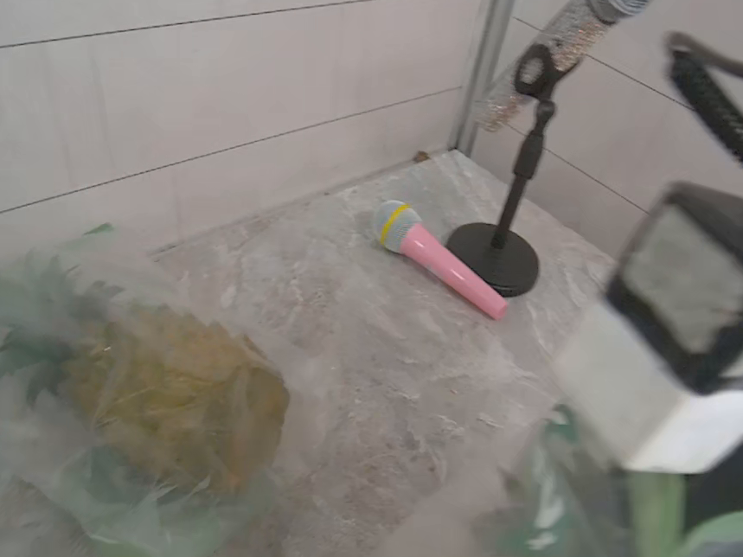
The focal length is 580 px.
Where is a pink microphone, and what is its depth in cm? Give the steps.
Location: (399, 228)
Endpoints: (379, 209), (490, 317)
Size in pixels = sqrt((490 - 379)^2 + (317 - 209)^2) = 155 px
True size: about 16.5 cm
Depth = focal length * true size / size in pixels = 580 * 16.5 / 155 = 61.7 cm
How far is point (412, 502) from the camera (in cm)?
45.8
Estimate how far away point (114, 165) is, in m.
0.537
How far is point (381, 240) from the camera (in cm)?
65.0
